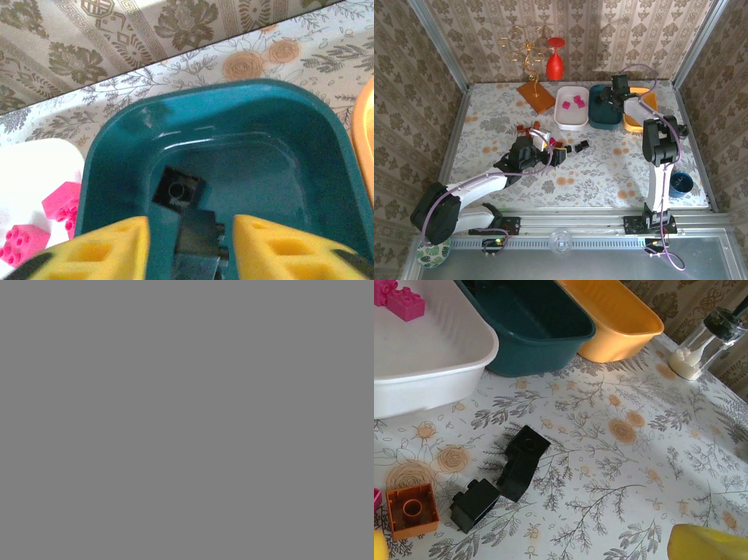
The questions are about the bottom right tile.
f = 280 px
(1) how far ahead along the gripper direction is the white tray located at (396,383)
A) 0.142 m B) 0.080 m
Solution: A
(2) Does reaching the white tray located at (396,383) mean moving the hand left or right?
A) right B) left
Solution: B
